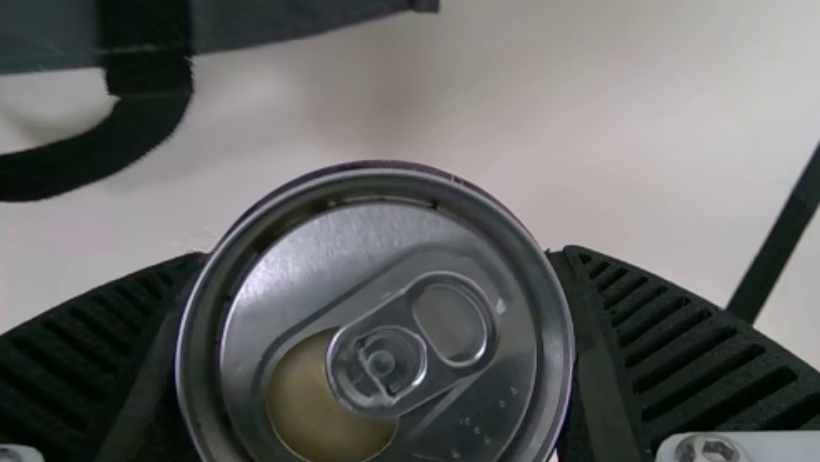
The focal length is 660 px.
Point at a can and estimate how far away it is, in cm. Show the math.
Pixel: (375, 347)
Edges: (192, 435), (559, 288)
Size in the image = sqrt((559 - 192)**2 + (435 - 288)**2) = 395 px
Physical size ~ 5.5 cm
Depth = focal length * physical size / size in the image = 660 * 5.5 / 395 = 9.2 cm
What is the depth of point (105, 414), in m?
0.08
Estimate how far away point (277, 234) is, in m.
0.10
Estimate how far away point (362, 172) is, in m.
0.09
